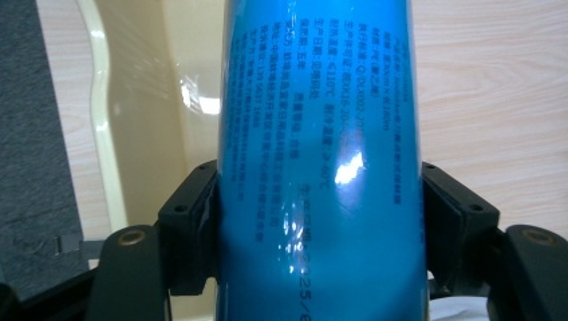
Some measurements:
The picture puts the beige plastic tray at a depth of 10 inches.
